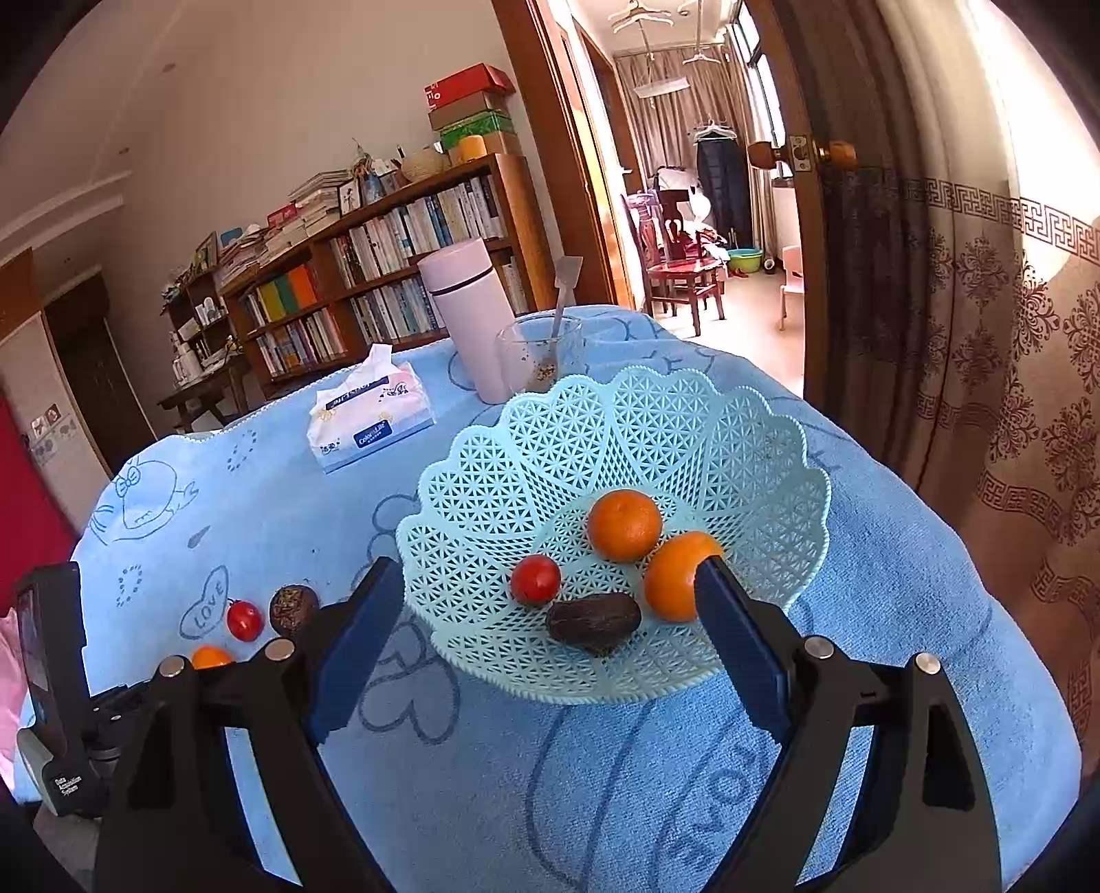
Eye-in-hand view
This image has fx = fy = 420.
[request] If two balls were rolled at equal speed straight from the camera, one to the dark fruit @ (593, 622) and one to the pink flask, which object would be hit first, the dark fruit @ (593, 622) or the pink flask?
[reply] the dark fruit
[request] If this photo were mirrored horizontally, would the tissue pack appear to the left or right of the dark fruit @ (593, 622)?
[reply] right
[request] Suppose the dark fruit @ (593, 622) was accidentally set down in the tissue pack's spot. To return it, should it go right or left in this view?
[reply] right
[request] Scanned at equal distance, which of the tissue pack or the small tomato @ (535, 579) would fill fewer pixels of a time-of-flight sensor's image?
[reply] the small tomato
